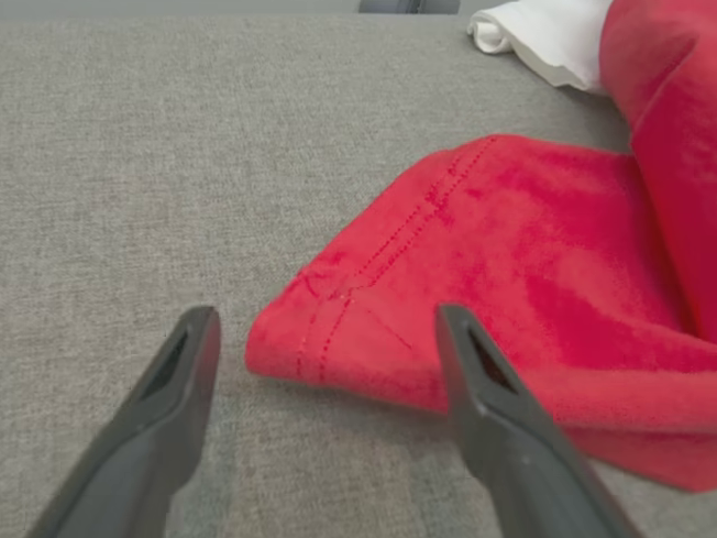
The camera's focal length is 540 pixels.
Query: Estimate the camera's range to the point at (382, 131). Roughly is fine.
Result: 204 millimeters
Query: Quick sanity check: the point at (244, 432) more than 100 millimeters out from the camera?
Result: yes
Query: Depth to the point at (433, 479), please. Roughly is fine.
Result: 126 millimeters
